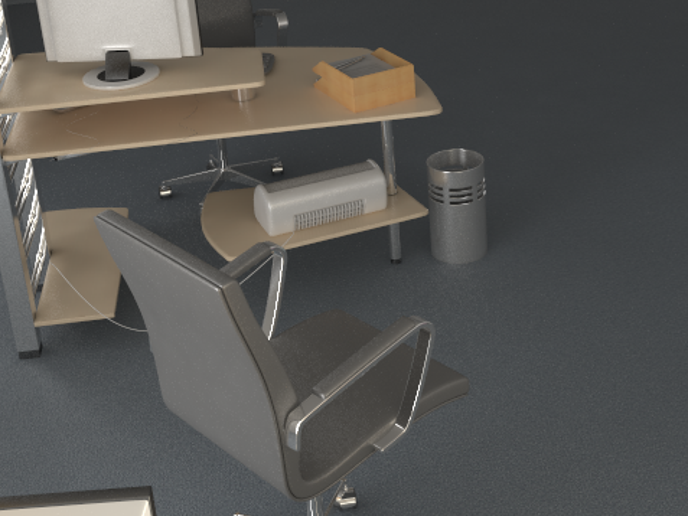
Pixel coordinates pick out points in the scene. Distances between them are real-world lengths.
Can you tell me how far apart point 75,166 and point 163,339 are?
118 inches

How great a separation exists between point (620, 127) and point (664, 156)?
0.36 m

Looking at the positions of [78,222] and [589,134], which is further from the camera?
[589,134]

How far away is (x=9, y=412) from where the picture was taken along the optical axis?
160 inches

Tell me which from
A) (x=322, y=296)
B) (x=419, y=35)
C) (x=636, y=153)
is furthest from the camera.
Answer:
(x=419, y=35)

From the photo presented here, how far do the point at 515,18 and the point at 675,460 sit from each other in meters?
4.13

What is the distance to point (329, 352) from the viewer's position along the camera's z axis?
3.18m

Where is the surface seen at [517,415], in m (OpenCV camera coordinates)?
(0.51, 0.46, 3.82)

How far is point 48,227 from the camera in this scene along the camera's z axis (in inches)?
185

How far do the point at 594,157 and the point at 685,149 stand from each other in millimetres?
393

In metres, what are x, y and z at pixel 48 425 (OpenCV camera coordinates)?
(-0.90, 0.51, 3.97)

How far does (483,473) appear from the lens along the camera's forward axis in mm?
3591

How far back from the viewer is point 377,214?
175 inches

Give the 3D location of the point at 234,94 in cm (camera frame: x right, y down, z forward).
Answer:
(-37, -55, 426)

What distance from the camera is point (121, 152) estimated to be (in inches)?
232

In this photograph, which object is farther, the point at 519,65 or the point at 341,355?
the point at 519,65

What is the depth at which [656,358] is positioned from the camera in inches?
158

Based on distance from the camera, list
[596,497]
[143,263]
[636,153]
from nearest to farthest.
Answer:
[143,263] → [596,497] → [636,153]

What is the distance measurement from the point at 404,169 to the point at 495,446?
199 cm

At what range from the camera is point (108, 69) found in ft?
13.3

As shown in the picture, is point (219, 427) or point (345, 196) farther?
point (345, 196)

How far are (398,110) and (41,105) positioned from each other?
1117mm

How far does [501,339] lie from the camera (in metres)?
4.19
